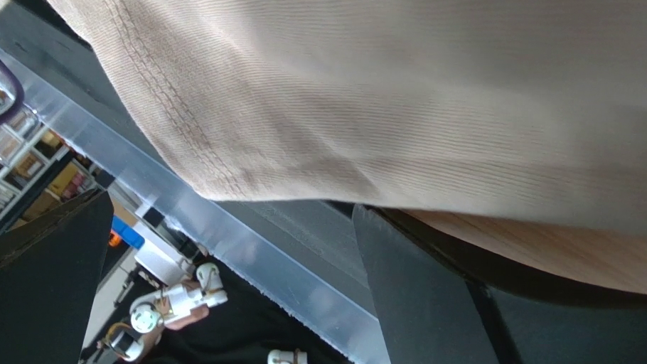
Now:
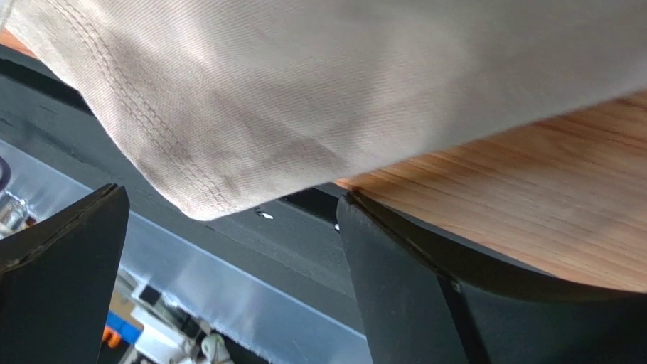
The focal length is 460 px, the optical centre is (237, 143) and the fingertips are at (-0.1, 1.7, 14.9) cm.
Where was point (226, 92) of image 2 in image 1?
[258, 86]
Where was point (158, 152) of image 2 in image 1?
[175, 132]
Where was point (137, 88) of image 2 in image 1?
[159, 63]
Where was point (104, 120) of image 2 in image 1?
[120, 88]
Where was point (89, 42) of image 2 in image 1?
[109, 3]
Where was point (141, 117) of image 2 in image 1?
[161, 94]
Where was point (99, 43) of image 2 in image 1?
[120, 6]
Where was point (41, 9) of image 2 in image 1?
out of view
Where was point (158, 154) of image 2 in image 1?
[175, 134]
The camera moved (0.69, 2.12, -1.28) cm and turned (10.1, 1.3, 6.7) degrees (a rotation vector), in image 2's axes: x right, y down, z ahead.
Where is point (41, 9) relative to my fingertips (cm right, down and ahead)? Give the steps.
Match in image 1: out of view, so can't triangulate
Depth by eye ≈ 13.6 cm
Right of the camera = (x − centre x) × depth ÷ focal length = (41 − 237) × 13.6 ÷ 460 = -5.8 cm
Down from the camera = (y − centre y) × depth ÷ focal length = (9 − 143) × 13.6 ÷ 460 = -4.0 cm
Offset = (right, down, depth) − fingertips = (-5.8, -4.0, 13.6) − (-0.1, 1.7, 14.9) = (-5.7, -5.7, -1.3) cm
Between the fingers? no
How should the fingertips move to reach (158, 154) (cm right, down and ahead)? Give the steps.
Match in image 1: (175, 134)
Lens distortion: small
Without the rotation = (175, 134) rotated by (-10.1, -1.3, -6.7) degrees = (168, 224)
Disparity in y = 224 − 154 = 70 px
Pixels from centre = 224 − 143 = 81 px
Depth = (focal length × move down − pixels from centre × move ahead) ÷ disparity = (460 × 2.12 − 81 × (-1.28)) ÷ 70 = (975.2 − (-103.68)) ÷ 70 = 1078.88 ÷ 70 = 15.4 cm
Right of the camera = (x − centre x) × depth ÷ focal length = (158 − 237) × 15.4 ÷ 460 = -2.6 cm
Down from the camera = (y − centre y) × depth ÷ focal length = (154 − 143) × 15.4 ÷ 460 = 0.4 cm
Offset = (right, down, depth) − fingertips = (-2.6, 0.4, 15.4) − (-0.1, 1.7, 14.9) = (-2.5, -1.3, 0.5) cm
Between the fingers? maybe
